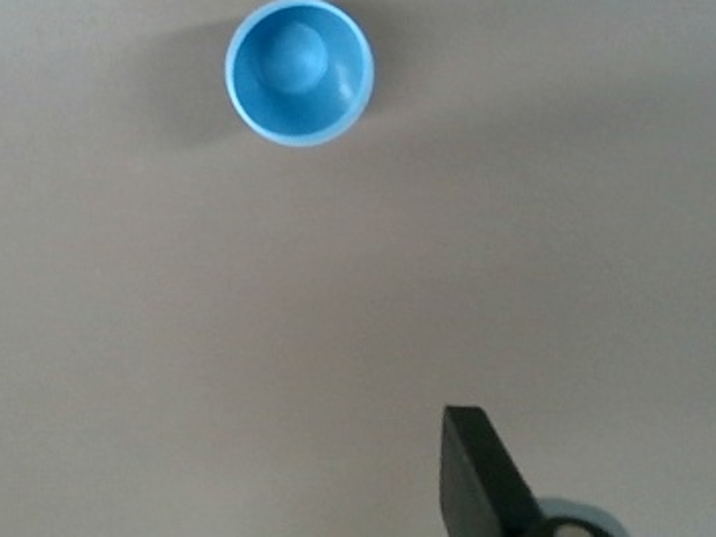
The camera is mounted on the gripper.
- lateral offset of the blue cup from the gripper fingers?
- right: 0.036m
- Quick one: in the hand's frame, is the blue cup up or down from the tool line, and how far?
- up: 0.093m
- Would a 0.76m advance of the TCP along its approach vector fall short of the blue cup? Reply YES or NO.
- NO
